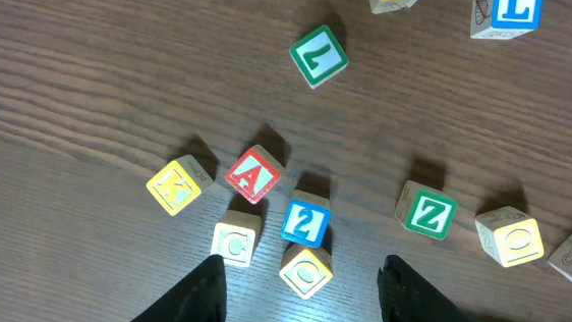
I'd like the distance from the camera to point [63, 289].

29.3 centimeters

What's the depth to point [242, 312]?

28.2 centimeters

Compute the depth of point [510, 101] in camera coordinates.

23.7 centimeters

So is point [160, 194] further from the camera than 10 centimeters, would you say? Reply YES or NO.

YES

